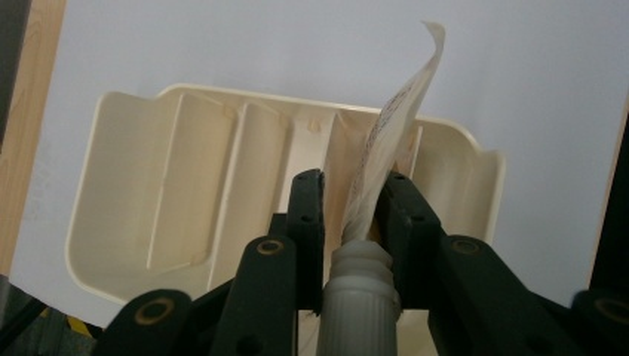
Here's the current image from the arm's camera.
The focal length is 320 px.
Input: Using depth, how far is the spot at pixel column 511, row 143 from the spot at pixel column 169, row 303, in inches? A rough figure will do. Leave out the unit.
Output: 9
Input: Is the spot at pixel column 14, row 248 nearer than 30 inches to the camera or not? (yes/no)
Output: Yes.
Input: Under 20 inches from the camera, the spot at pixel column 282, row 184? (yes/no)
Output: Yes.
